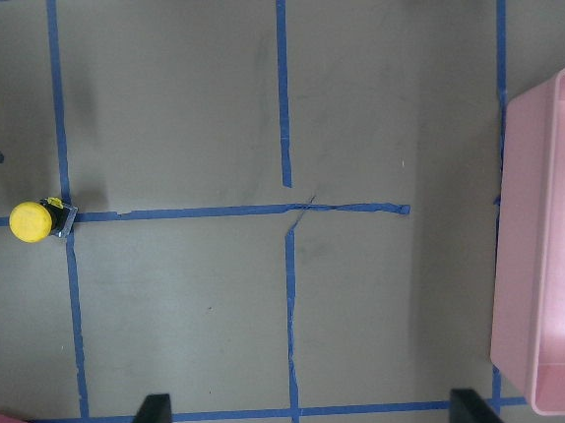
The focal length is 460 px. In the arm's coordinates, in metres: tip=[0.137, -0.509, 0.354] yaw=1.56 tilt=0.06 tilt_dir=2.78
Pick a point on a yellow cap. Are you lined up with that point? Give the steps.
Yellow cap: pixel (30, 218)
Where the gripper would land: (280, 274)
Offset right in the image: about -0.235 m
Offset up in the image: about 0.067 m
Image right, in the arm's axes = (cos(yaw), sin(yaw)) = (cos(1.56), sin(1.56)) = (0.011, 1.000)
Image up, in the arm's axes = (-sin(yaw), cos(yaw)) = (-1.000, 0.011)
Move = offset right * image right + offset up * image up = -0.235 * (0.011, 1.000) + 0.067 * (-1.000, 0.011) = (-0.070, -0.234) m
New position = tip + move = (0.137, -0.509) + (-0.070, -0.234) = (0.067, -0.743) m
Distance to move = sqrt((-0.070)^2 + (-0.234)^2) = 0.244 m
Lined up (within 0.02 m)? 0.244 >= 0.02, so no
